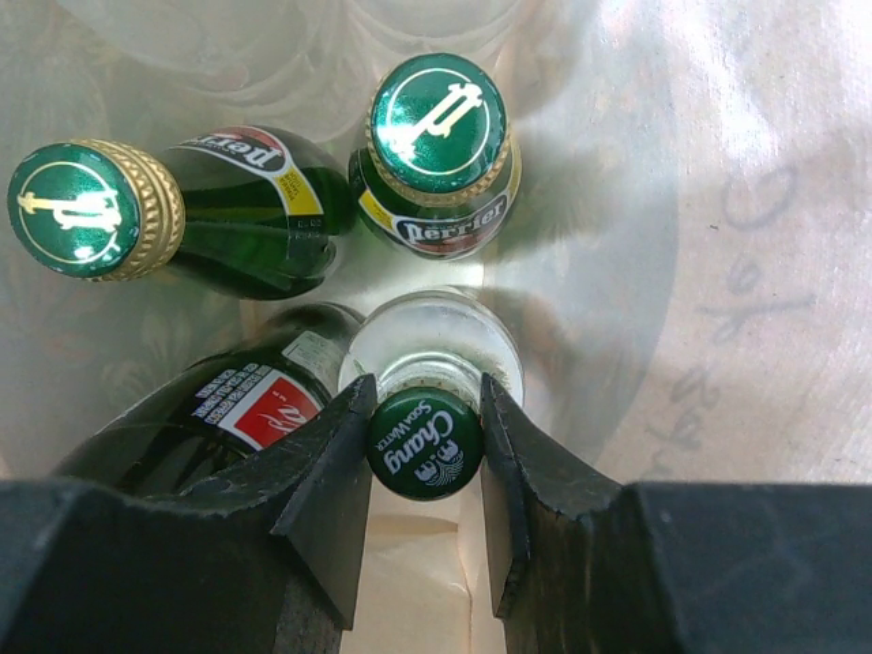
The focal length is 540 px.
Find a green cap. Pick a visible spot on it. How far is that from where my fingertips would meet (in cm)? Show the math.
Where the fingertips would meet: at (427, 390), depth: about 14.9 cm
Green cap: at (425, 439), depth: about 12.4 cm
Forward = object depth - fingertip depth = 12.4 - 14.9 = -2.5 cm
Right of the fingertips: about 0.1 cm
Down from the fingertips: about 0.8 cm
Total distance = sqrt(forward^2 + right^2 + down^2) = sqrt((-2.5)^2 + 0.1^2 + 0.8^2) = 2.6 cm
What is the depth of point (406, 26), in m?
0.16
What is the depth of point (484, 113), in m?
0.10
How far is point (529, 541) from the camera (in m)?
0.07
